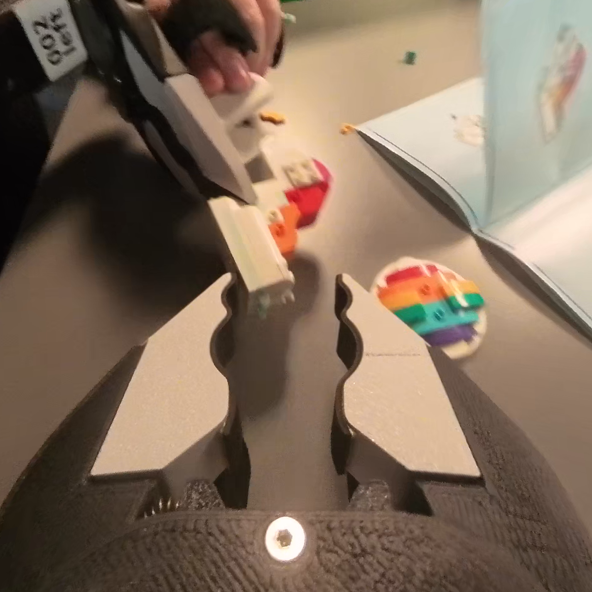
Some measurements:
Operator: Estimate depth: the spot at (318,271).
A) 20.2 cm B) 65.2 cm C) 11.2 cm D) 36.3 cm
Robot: A
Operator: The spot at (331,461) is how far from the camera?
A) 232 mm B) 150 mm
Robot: B
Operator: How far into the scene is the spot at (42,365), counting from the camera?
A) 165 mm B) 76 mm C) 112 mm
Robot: A
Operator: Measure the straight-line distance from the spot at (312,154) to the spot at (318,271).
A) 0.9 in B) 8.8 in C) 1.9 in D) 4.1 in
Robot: D
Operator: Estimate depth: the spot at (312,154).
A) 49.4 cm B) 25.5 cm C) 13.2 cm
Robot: B
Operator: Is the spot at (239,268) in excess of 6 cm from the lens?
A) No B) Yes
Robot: B
